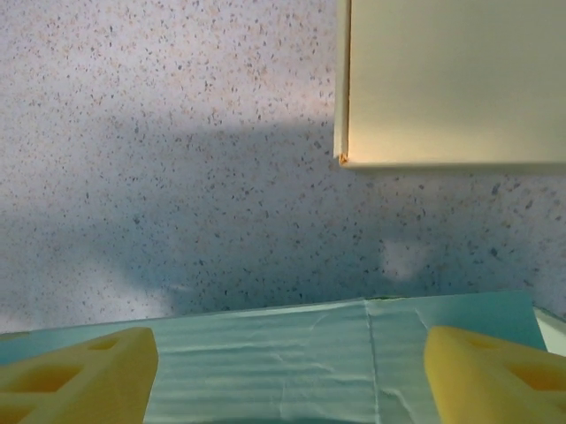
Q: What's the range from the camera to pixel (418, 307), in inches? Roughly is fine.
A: about 4 in
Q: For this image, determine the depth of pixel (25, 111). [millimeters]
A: about 338 mm
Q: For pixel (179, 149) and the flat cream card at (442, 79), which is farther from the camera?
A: pixel (179, 149)
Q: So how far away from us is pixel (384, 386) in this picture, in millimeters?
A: about 99 mm
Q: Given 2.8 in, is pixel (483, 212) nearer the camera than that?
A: no
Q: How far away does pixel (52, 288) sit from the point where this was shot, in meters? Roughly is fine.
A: about 0.35 m
